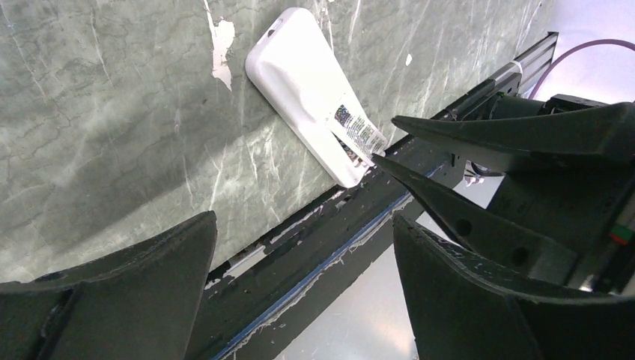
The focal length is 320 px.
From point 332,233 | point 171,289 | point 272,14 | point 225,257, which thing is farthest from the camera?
point 332,233

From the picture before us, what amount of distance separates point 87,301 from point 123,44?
0.360ft

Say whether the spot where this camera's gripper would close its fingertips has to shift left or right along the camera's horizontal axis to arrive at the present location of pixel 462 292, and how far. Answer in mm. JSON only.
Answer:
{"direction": "right", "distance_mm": 42}

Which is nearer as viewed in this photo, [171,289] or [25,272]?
[171,289]

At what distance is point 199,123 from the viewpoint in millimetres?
166

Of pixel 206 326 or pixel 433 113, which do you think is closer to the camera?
pixel 206 326

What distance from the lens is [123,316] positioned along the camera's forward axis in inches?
3.08

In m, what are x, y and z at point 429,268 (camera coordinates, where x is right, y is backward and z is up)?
(0.035, -0.101, -0.027)

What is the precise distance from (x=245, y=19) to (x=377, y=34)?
4.43 inches

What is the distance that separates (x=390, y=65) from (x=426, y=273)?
20.3 cm

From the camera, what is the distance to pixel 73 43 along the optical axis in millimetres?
121

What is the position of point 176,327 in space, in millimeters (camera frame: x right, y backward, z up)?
(-47, -107, -48)

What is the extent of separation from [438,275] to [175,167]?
13.4cm

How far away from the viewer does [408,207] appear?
364 mm

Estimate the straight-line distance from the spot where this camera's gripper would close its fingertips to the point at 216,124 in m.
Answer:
0.072

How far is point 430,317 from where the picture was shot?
10.0 cm

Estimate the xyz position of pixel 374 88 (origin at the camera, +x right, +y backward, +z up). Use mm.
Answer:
(46, -257, 74)

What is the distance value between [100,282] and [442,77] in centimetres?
34.2

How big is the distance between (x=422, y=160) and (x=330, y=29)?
0.202 metres

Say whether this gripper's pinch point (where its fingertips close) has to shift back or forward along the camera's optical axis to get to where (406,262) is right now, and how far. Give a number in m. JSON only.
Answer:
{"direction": "back", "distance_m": 0.024}

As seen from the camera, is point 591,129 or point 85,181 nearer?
point 591,129

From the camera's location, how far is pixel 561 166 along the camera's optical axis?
132 mm

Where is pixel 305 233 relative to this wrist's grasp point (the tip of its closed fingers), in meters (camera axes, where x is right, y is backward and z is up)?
(-0.003, -0.109, -0.024)

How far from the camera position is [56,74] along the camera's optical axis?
0.120 m

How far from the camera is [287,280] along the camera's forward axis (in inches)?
10.27

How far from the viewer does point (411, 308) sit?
12.0 centimetres

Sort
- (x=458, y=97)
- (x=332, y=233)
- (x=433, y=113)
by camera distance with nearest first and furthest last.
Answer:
(x=332, y=233) < (x=433, y=113) < (x=458, y=97)
